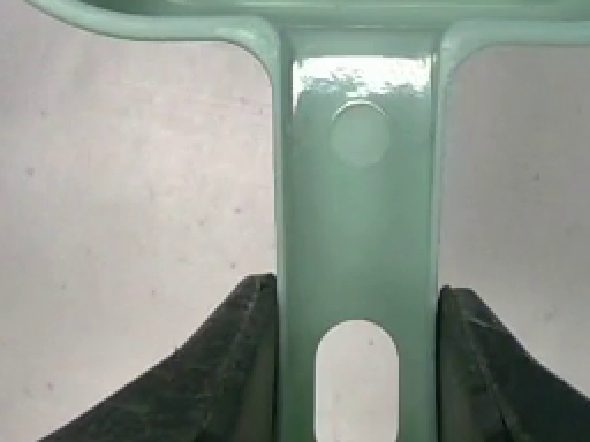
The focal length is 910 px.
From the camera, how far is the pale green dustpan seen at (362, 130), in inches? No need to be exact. 5 inches
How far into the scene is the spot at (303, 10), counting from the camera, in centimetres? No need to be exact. 17 centimetres
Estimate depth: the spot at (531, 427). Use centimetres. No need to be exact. 8 centimetres
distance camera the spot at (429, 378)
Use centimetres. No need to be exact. 14 centimetres
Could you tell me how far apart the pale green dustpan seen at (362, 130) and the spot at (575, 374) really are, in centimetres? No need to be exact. 30 centimetres
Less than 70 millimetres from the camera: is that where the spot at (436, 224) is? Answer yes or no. no
